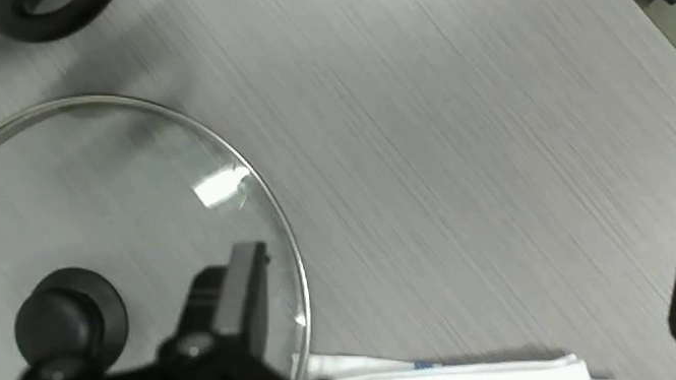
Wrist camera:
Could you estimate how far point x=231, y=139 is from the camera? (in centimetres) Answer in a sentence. It's 41.6 centimeters away.
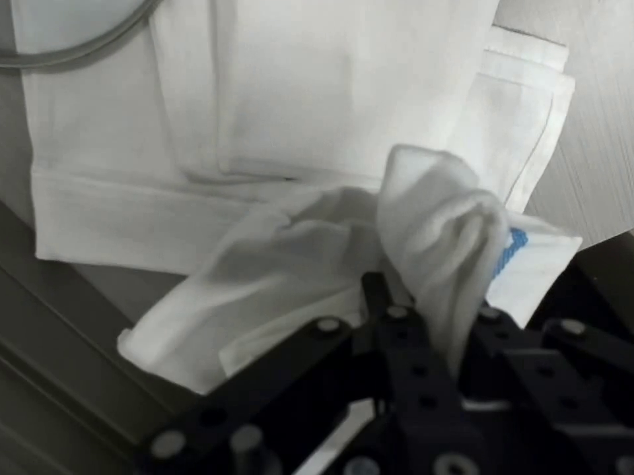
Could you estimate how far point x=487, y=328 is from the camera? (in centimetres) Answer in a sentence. It's 12.4 centimeters away.
